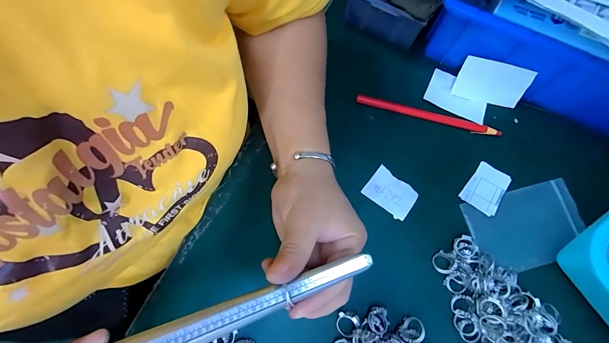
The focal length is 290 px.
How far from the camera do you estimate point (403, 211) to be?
31.1cm

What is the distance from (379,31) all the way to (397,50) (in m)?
0.033

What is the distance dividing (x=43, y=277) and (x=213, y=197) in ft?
0.490

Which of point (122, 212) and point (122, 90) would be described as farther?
point (122, 212)

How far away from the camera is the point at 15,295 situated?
0.168 metres

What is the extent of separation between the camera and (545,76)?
312mm

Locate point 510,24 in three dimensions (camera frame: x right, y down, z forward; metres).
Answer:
(0.199, -0.142, 0.284)

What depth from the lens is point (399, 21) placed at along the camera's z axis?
0.326 m

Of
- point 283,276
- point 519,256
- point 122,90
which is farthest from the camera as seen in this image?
point 519,256

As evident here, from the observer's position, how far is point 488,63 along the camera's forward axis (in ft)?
1.061

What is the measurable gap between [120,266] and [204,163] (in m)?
0.105

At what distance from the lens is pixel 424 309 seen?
286mm

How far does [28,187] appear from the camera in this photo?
143 millimetres

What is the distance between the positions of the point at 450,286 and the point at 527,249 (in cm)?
9.4

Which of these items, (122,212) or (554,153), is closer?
(122,212)

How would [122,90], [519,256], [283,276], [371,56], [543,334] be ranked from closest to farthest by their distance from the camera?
[122,90] < [283,276] < [543,334] < [519,256] < [371,56]

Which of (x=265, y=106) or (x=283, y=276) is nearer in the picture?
(x=283, y=276)

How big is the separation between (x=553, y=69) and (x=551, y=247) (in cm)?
18.5

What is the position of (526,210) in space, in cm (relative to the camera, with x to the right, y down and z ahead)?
(24.2, 4.3, 31.9)

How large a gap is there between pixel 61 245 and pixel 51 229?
2.0 centimetres

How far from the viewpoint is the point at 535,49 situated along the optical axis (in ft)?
0.961

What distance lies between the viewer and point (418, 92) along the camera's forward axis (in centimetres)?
34.9

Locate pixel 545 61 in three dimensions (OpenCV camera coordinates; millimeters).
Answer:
(246, -112, 298)
